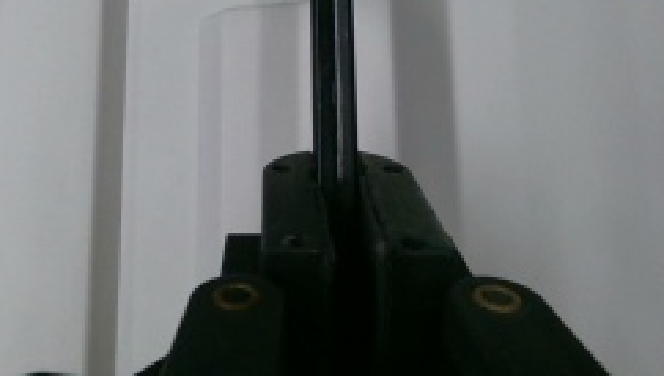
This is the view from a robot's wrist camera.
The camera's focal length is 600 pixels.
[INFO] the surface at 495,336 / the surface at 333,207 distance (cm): 3.6
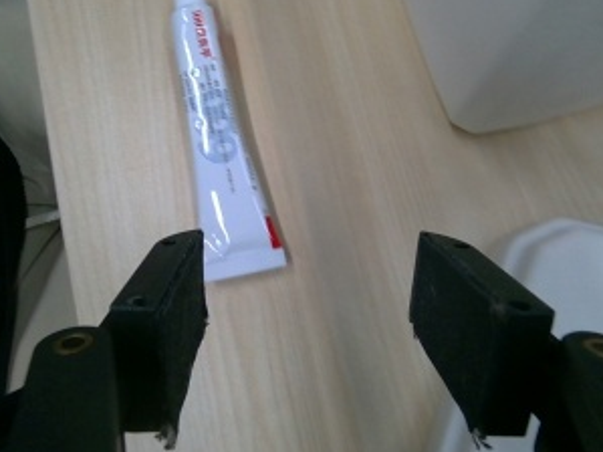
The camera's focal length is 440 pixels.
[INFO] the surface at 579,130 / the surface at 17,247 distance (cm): 31.9
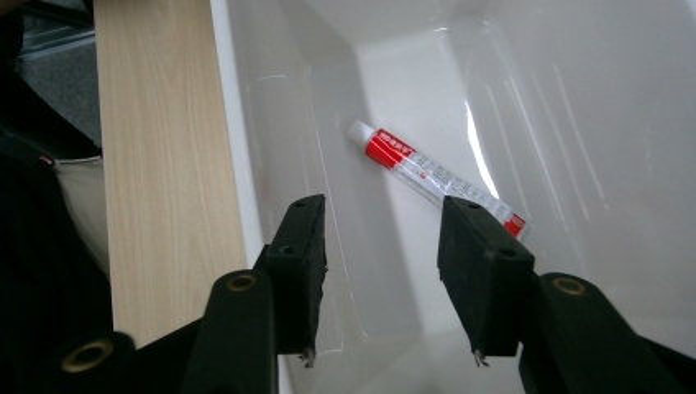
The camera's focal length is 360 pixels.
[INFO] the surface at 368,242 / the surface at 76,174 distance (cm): 34.2
